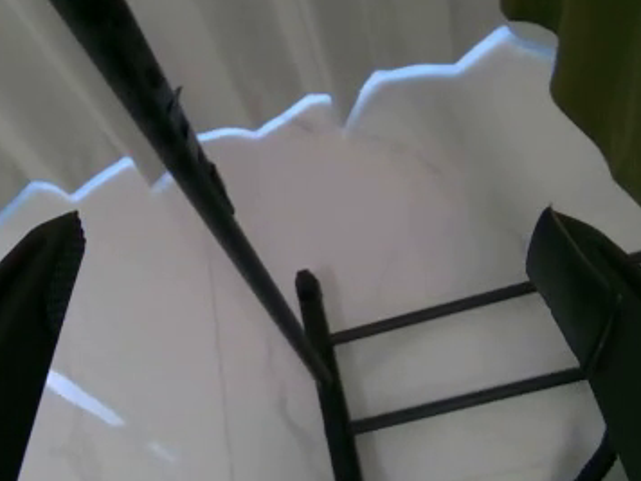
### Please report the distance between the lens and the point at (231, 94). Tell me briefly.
The point at (231, 94) has a depth from the camera of 1137 mm.

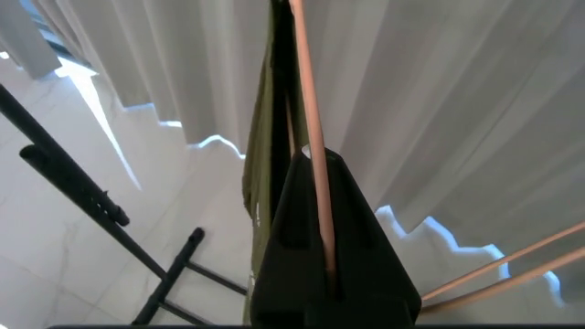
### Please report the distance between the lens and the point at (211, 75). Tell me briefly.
The point at (211, 75) has a depth from the camera of 1057 mm.

